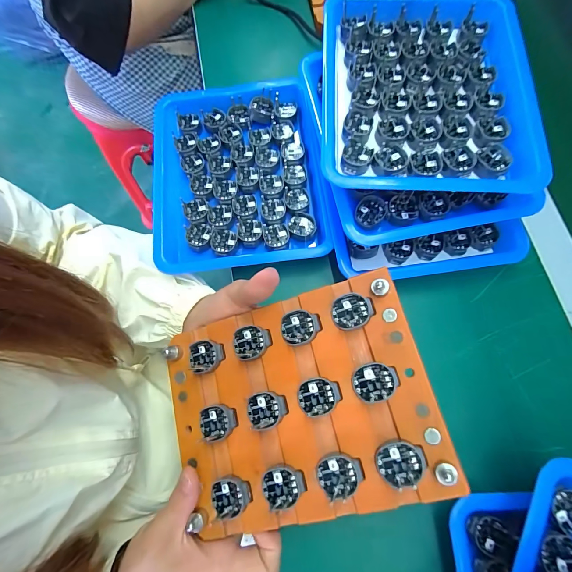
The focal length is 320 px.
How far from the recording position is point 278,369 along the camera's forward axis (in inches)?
9.52

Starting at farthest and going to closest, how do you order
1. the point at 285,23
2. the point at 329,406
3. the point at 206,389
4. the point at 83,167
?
the point at 83,167 > the point at 285,23 > the point at 206,389 > the point at 329,406

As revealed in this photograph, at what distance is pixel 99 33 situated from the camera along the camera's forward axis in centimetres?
42.3

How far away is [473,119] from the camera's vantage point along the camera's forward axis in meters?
0.279

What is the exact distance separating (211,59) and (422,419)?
50.6 centimetres

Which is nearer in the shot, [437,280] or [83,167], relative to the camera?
[437,280]

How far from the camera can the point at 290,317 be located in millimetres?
245

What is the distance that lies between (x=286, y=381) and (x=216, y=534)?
0.117m

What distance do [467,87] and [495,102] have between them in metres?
0.028

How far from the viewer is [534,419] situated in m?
0.267

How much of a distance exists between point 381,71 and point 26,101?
1.576 metres

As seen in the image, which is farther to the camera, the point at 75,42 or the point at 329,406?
the point at 75,42

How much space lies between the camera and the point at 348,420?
22.3 cm

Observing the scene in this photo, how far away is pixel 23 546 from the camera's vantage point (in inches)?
7.78

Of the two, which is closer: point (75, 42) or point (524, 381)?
point (524, 381)

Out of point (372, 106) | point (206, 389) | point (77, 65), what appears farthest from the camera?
point (77, 65)

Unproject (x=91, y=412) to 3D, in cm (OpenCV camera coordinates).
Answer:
(-15.0, 9.8, 25.1)

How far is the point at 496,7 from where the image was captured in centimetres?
30.3

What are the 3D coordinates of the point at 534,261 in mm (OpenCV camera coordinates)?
(240, -23, 310)

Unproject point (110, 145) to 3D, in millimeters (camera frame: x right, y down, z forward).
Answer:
(-423, -337, 786)

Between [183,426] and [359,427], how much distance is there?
0.135 metres

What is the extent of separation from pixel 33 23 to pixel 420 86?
1.512 metres

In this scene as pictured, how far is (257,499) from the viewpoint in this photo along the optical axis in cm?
22.5
